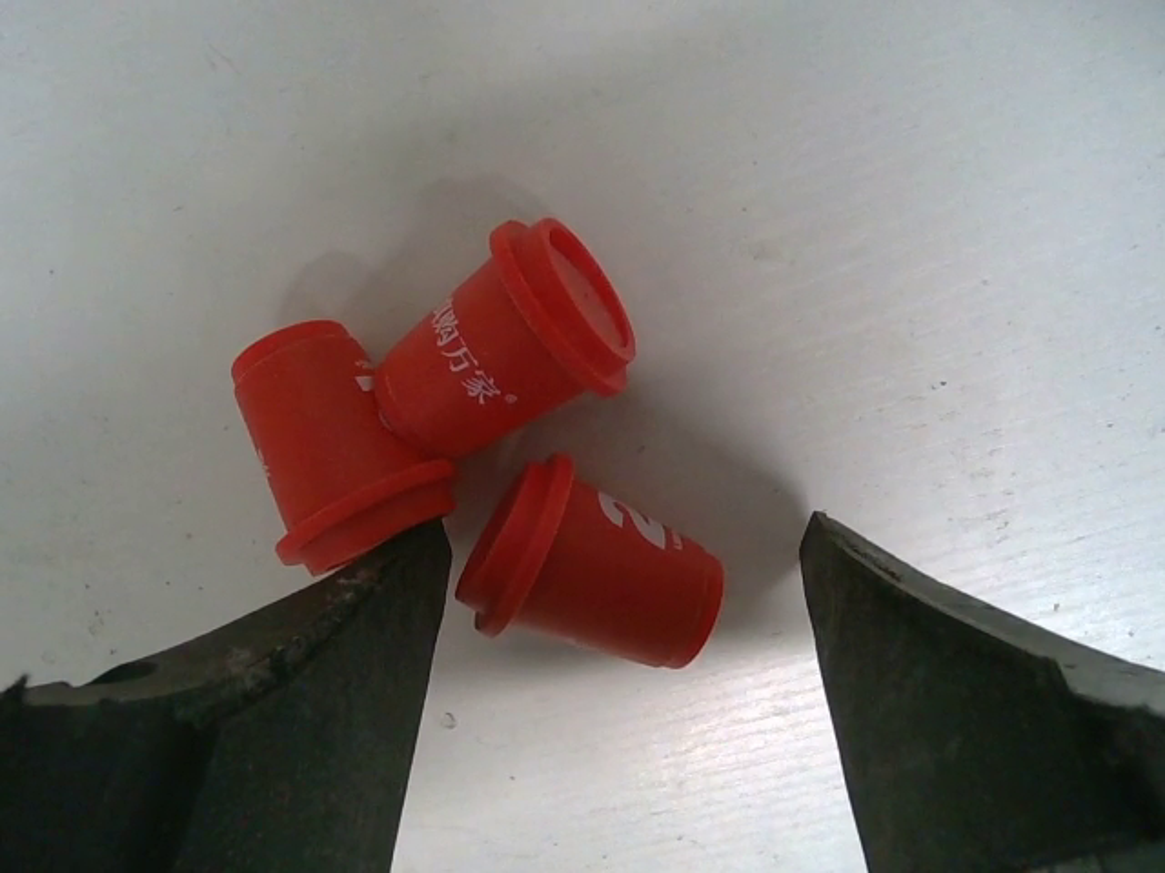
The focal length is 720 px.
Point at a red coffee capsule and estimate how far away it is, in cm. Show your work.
Location: (350, 482)
Edge pixels: (276, 331), (380, 542)
Size in pixels = sqrt((380 - 276)**2 + (542 - 331)**2) = 235 px
Actual size ~ 4.4 cm
Depth = focal length * actual size / size in pixels = 720 * 4.4 / 235 = 13.5 cm
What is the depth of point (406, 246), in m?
0.147
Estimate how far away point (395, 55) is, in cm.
14.2
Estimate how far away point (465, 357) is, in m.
0.120
